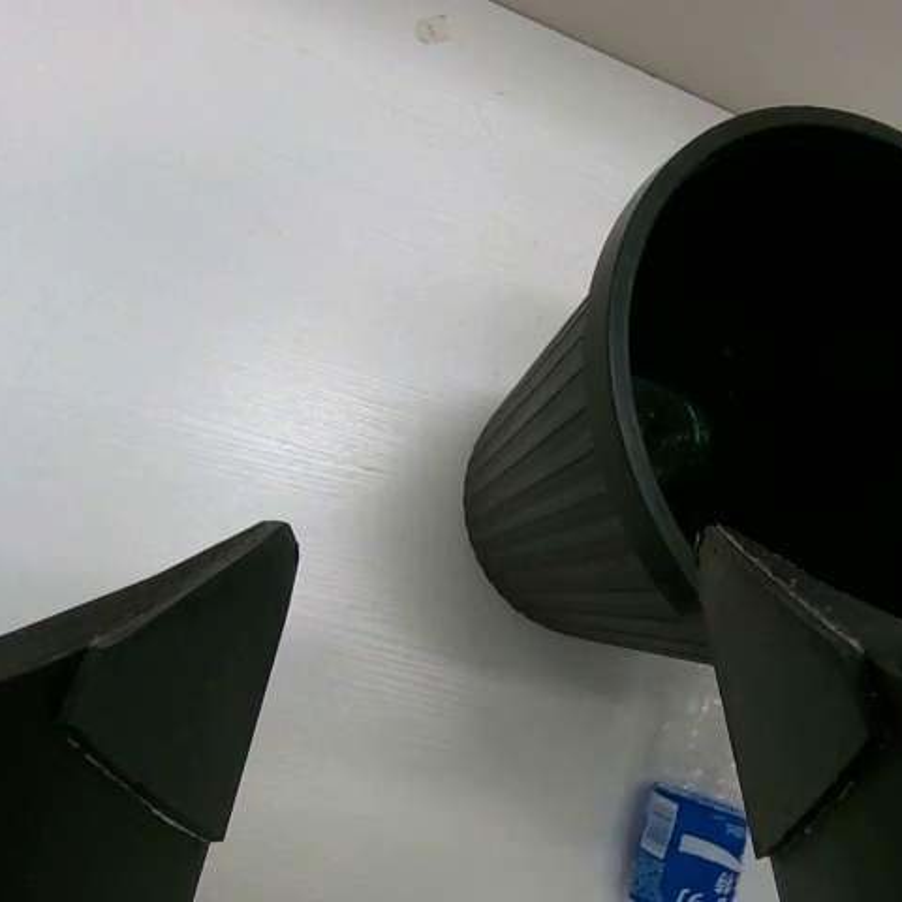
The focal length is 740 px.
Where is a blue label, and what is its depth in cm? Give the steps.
Position in the image: (694, 837)
Opposite edges: (642, 841), (741, 862)
Span in pixels = √((741 − 642)² + (862 − 841)²) = 101 px
Actual span ≈ 5.9 cm
Distance from the camera = focal length × actual span ÷ span in pixels = 740 × 5.9 ÷ 101 = 43.2 cm
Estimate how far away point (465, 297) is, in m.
0.52
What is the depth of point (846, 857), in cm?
8.2
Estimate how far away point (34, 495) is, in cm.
40.8
